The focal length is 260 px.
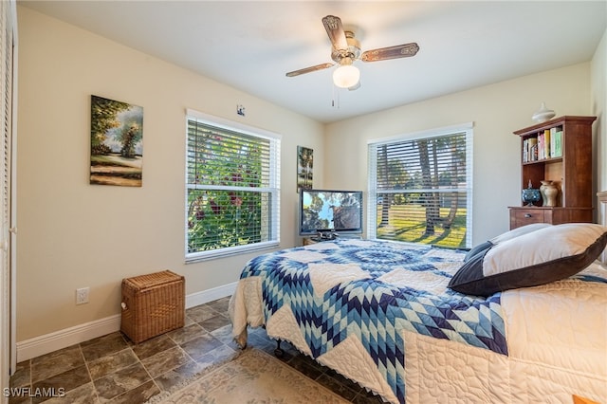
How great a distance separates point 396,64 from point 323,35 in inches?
33.6

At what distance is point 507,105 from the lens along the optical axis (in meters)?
2.84

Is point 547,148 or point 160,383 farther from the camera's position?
point 547,148

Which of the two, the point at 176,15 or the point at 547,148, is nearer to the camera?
the point at 176,15

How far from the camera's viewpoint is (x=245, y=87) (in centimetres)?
310

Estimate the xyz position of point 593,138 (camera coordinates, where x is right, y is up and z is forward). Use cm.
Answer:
(257, 56, 228)

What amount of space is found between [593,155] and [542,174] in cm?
41

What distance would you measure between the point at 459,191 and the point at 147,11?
3.58 meters

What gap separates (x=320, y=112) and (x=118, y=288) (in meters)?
3.31

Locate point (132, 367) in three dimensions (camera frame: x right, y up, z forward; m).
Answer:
(-1.18, -1.14, 1.76)

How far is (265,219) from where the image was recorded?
3645 millimetres

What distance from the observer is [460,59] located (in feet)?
7.93

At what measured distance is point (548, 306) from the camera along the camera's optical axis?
0.93 meters

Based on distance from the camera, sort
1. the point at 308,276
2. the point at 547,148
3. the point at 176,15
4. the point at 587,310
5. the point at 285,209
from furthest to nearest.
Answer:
the point at 285,209 > the point at 547,148 > the point at 176,15 > the point at 308,276 > the point at 587,310

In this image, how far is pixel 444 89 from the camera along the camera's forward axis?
3.07 meters

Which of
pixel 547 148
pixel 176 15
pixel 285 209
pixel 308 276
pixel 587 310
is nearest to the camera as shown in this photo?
pixel 587 310

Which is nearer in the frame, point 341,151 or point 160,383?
point 160,383

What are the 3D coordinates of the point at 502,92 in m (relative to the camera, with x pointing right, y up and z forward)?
(2.22, 1.22, 2.87)

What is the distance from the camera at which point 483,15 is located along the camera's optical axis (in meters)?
1.85

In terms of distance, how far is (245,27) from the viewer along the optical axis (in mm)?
2012

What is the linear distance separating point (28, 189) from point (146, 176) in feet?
2.56

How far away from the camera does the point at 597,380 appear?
31.2 inches

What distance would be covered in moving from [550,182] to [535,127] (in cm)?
54
